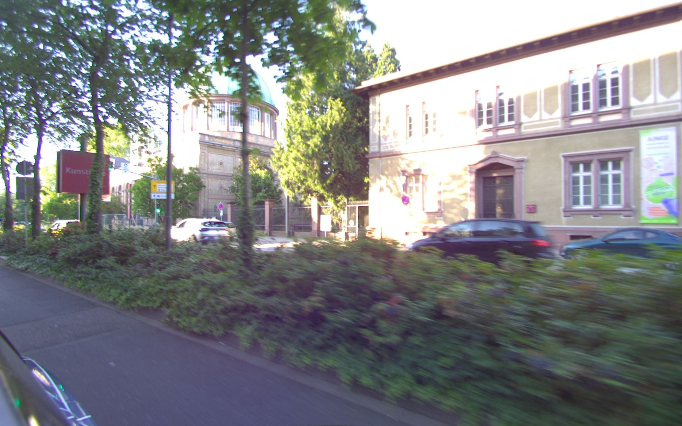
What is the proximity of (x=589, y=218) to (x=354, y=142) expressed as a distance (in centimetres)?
1444

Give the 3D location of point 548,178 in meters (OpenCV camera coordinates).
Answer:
(10.72, -1.63, 17.81)

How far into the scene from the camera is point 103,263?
7.52 meters

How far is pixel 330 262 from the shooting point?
43.1ft

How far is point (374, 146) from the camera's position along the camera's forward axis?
78.5 feet

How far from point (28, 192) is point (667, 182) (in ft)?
87.0

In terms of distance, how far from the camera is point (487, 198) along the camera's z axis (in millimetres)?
20352

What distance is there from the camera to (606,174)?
16.6m

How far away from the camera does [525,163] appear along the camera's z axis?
18.4 m

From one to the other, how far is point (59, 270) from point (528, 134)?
65.2ft

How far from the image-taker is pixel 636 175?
51.7 ft

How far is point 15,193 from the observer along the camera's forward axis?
45.5ft

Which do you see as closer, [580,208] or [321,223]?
[580,208]

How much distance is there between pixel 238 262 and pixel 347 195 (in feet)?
62.3

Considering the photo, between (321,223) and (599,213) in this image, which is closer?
(599,213)

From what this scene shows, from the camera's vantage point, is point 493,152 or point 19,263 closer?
point 19,263

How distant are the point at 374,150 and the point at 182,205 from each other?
24733 mm

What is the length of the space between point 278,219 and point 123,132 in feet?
73.7

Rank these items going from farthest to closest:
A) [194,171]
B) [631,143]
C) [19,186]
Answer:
[194,171], [631,143], [19,186]

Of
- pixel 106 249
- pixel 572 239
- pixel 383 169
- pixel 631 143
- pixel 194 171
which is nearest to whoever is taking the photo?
pixel 106 249

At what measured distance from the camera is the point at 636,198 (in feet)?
51.7

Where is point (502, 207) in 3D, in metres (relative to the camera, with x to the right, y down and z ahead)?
(9.37, -0.22, 19.89)

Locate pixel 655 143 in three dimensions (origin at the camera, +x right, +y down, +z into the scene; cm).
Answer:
(1390, -287, 1539)
